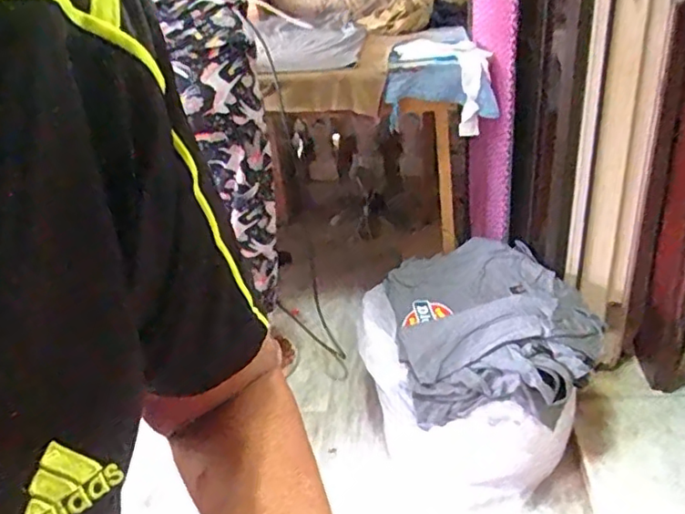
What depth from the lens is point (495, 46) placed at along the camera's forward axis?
4.676ft

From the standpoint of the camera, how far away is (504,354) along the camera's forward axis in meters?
1.184

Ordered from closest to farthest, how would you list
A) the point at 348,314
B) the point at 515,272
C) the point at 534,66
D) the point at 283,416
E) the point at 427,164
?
the point at 283,416 → the point at 534,66 → the point at 515,272 → the point at 348,314 → the point at 427,164

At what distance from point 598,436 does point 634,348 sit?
37.2cm

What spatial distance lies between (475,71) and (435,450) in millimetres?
914

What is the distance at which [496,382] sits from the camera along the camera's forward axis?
1176 mm

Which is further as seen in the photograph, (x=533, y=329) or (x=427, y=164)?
(x=427, y=164)

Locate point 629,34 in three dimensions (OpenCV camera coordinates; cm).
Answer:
(54.9, -42.5, 115.6)

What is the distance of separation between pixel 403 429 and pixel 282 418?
113.8 cm

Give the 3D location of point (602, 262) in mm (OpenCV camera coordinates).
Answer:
(635, 15, 1478)

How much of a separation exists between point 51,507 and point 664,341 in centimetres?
163.3

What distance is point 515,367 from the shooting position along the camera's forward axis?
3.840ft

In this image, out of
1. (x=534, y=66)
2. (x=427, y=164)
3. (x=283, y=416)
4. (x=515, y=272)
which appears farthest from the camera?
(x=427, y=164)

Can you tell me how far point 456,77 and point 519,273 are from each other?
0.500 metres

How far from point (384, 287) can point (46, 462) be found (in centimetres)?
146.2

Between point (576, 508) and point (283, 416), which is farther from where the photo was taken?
point (576, 508)

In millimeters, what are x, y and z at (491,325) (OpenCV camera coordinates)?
(312, 144, 1268)

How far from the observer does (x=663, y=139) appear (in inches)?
51.80

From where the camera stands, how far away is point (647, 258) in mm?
1449

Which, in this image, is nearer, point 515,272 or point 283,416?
point 283,416

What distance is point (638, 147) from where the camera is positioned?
127.7 cm

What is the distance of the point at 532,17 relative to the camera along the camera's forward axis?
1.285 metres

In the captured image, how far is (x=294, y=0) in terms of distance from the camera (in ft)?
7.045
